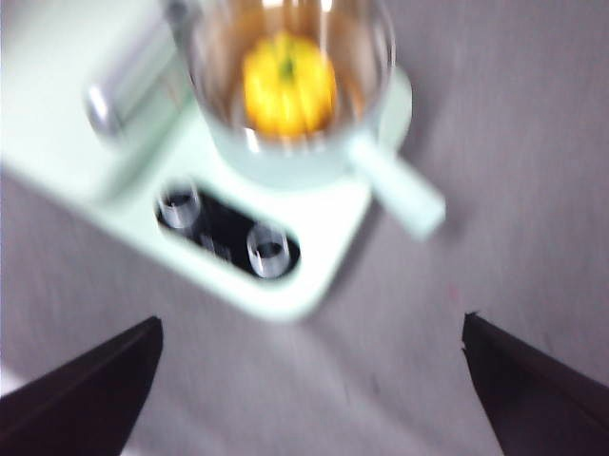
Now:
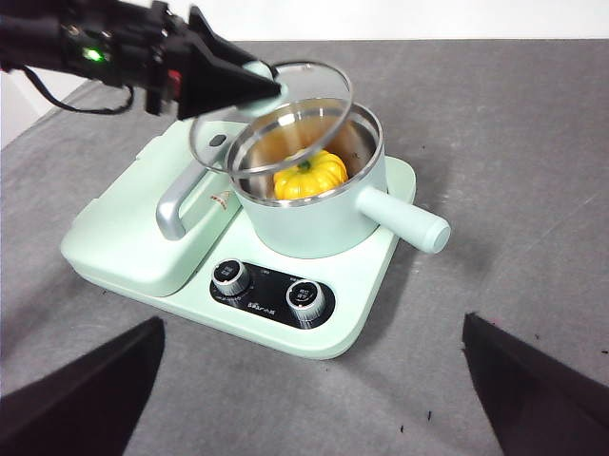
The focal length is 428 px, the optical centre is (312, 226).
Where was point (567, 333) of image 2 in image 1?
[517, 315]
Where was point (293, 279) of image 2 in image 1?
[255, 220]
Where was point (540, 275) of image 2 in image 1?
[507, 249]
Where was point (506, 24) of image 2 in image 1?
out of view
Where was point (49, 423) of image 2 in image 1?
on the gripper
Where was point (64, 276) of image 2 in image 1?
out of view
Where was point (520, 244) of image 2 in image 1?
[497, 210]
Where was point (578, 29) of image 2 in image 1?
out of view
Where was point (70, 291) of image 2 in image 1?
out of view
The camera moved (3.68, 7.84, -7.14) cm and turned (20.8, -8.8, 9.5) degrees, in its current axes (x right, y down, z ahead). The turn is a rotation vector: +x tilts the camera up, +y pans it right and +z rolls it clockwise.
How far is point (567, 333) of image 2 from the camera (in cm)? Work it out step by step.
Match in image 1: (517, 315)
Lens distortion: small
With the camera's turn undone = (517, 315) rotated by (-20.8, 8.8, -9.5) degrees = (677, 465)
Parallax in y = 465 - 333 = 132 px
Pixels from centre = 465 - 226 = 239 px
Depth = (focal length × move down - pixels from centre × move ahead) / parallax = (428 × 7.84 - 239 × (-7.14)) / 132 = (3355.52 - (-1706.46)) / 132 = 5061.98 / 132 = 38.3 cm
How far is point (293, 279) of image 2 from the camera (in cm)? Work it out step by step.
Match in image 1: (255, 220)
Lens distortion: small
With the camera's turn undone = (255, 220) rotated by (-20.8, 8.8, -9.5) degrees = (333, 385)
Parallax in y = 385 - 279 = 106 px
Pixels from centre = 385 - 226 = 159 px
Depth = (focal length × move down - pixels from centre × move ahead) / parallax = (428 × 7.84 - 159 × (-7.14)) / 106 = (3355.52 - (-1135.26)) / 106 = 4490.78 / 106 = 42.4 cm
